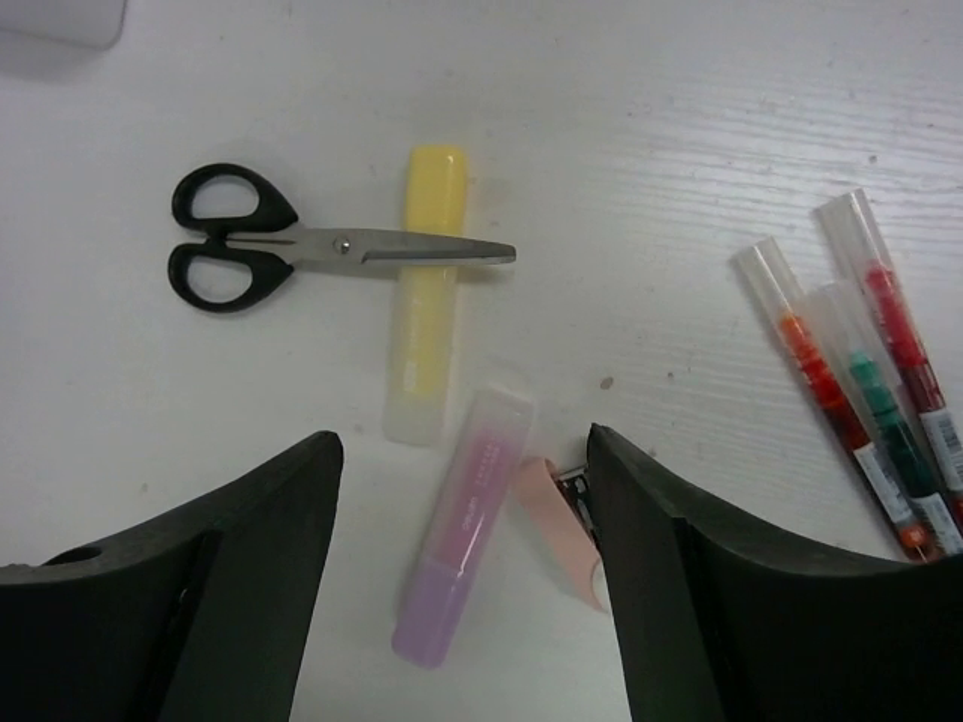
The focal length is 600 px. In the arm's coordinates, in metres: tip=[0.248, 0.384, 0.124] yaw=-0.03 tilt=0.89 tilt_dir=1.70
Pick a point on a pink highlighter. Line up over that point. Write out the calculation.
Pink highlighter: at (497, 427)
Spot straight below the gripper: (519, 412)
Gap right in the picture ≈ -0.010 m
Gap up in the picture ≈ -0.006 m
Picture right, in the arm's axes = (cos(yaw), sin(yaw)) = (cos(-0.03), sin(-0.03)) = (1.000, -0.030)
Picture up, in the arm's axes = (-sin(yaw), cos(yaw)) = (0.030, 1.000)
Move = gap right · picture right + gap up · picture up = -0.010 · (1.000, -0.030) + (-0.006) · (0.030, 1.000) = (-0.010, -0.006) m
New position = tip + move = (0.248, 0.384) + (-0.010, -0.006) = (0.238, 0.378) m
Length of the move = √((-0.010)² + (-0.006)²) = 0.012 m
Lined up before the move (within 0.02 m)? 0.012 < 0.02, so yes
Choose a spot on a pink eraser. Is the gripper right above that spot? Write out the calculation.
Pink eraser: at (536, 492)
Spot straight below the gripper: (519, 412)
Gap right in the picture ≈ 0.007 m
Gap up in the picture ≈ -0.031 m
Picture right, in the arm's axes = (cos(yaw), sin(yaw)) = (cos(-0.03), sin(-0.03)) = (1.000, -0.030)
Picture up, in the arm's axes = (-sin(yaw), cos(yaw)) = (0.030, 1.000)
Move = gap right · picture right + gap up · picture up = 0.007 · (1.000, -0.030) + (-0.031) · (0.030, 1.000) = (0.006, -0.031) m
New position = tip + move = (0.248, 0.384) + (0.006, -0.031) = (0.254, 0.353) m
Length of the move = √(0.006² + (-0.031)²) = 0.032 m
Lined up (within 0.02 m)? 0.032 ≥ 0.02, so no
